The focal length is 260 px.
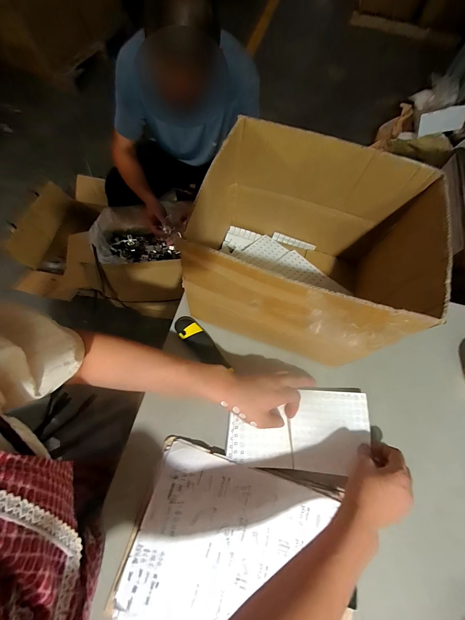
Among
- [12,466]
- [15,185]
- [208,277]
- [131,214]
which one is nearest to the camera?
[12,466]

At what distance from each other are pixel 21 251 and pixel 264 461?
1656mm

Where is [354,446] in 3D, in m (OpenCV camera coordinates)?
(0.202, 0.226, 0.436)

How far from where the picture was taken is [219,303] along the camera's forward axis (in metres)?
0.391

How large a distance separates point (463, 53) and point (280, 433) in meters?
2.103

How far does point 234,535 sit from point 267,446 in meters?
0.128

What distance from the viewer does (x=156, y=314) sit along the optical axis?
1.296 metres

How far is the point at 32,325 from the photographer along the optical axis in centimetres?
28.6

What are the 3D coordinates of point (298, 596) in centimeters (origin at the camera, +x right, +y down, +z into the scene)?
(6.3, 27.1, 24.9)

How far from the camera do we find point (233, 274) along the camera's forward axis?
1.031ft

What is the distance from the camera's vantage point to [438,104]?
1469 mm

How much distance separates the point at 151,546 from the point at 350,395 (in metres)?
0.384

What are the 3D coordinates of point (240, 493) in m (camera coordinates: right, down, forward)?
(0.012, 0.283, 0.407)

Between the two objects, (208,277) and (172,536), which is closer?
(208,277)

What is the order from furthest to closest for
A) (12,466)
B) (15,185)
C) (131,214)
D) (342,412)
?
(15,185), (131,214), (342,412), (12,466)

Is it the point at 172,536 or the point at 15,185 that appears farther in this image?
the point at 15,185

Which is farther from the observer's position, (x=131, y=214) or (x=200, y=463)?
(x=131, y=214)

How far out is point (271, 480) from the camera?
0.416m

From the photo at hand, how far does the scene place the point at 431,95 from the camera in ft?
4.748

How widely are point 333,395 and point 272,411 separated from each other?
128 millimetres

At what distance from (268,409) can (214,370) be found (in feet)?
0.314

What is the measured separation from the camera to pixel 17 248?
143.6cm

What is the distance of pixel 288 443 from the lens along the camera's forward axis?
1.422 feet
